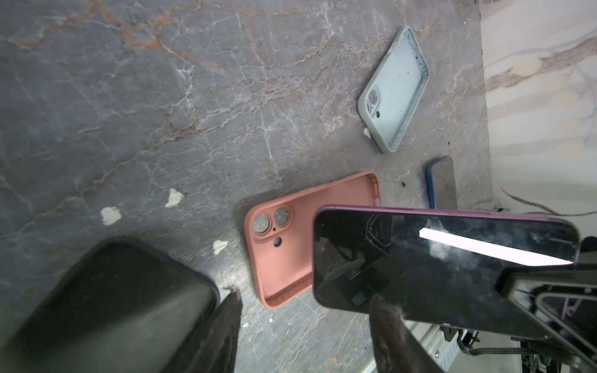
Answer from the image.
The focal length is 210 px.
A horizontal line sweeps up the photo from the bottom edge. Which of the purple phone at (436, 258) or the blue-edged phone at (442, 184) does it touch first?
The purple phone.
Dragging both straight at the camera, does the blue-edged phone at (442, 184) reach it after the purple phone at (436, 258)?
Yes.
